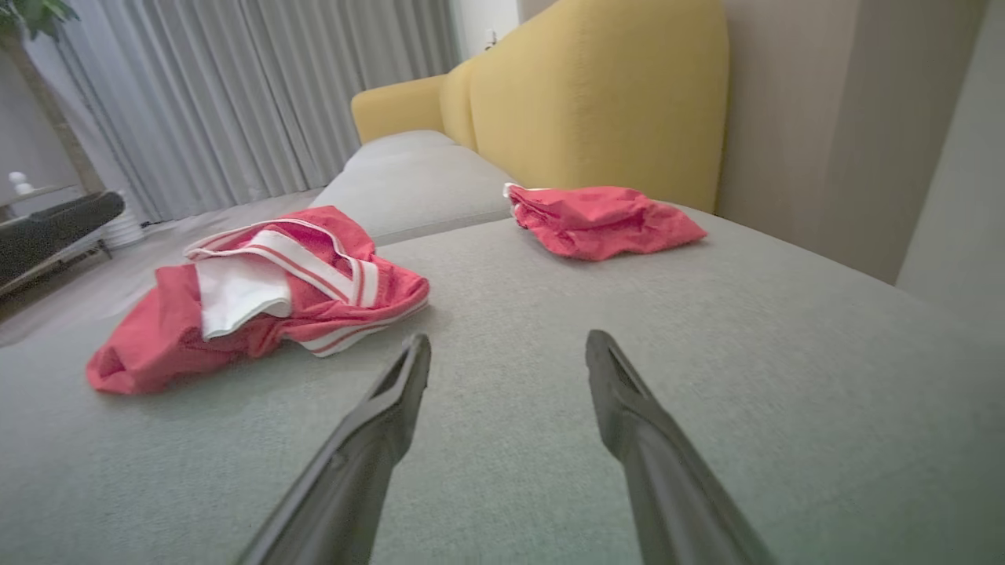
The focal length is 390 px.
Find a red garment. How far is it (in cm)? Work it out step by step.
Location: (354, 293)
Edges: (108, 340), (389, 262)
Size in the image = sqrt((389 - 108)**2 + (340 - 262)**2) = 292 px
Real size ~ 21.1 cm
Depth = focal length * real size / size in the image = 390 * 21.1 / 292 = 28.2 cm
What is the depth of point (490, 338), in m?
0.287
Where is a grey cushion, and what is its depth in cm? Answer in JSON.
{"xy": [832, 393], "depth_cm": 21.9}
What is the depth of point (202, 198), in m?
3.373
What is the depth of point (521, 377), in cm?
25.2
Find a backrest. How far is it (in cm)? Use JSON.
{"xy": [598, 85], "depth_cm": 62.5}
